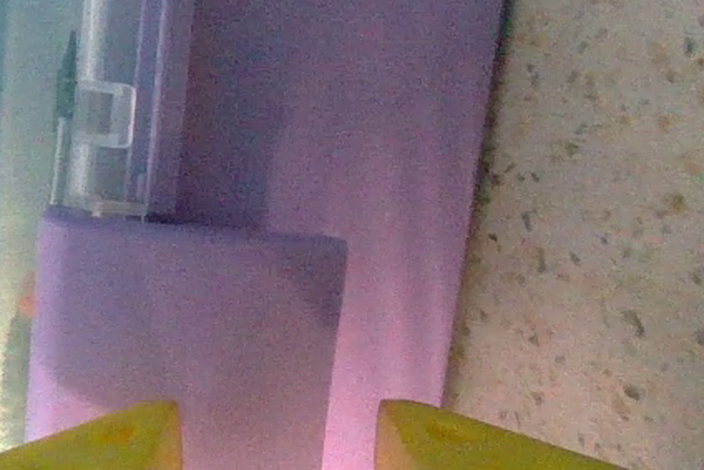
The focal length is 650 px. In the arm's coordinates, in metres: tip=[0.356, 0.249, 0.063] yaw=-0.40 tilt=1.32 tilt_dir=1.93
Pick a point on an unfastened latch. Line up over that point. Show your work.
Unfastened latch: pixel (183, 351)
Where the gripper would land: (572, 424)
Offset right in the picture ≈ -0.013 m
Offset up in the picture ≈ 0.012 m
Picture right, in the arm's axes = (cos(yaw), sin(yaw)) = (cos(-0.40), sin(-0.40)) = (0.921, -0.389)
Picture up, in the arm's axes = (-sin(yaw), cos(yaw)) = (0.389, 0.921)
Move = offset right · picture right + offset up · picture up = -0.013 · (0.921, -0.389) + 0.012 · (0.389, 0.921) = (-0.007, 0.016) m
New position = tip + move = (0.356, 0.249) + (-0.007, 0.016) = (0.349, 0.265) m
Distance to move = √((-0.007)² + 0.016²) = 0.017 m
Already lined up (within 0.02 m)? 0.017 < 0.02, so yes
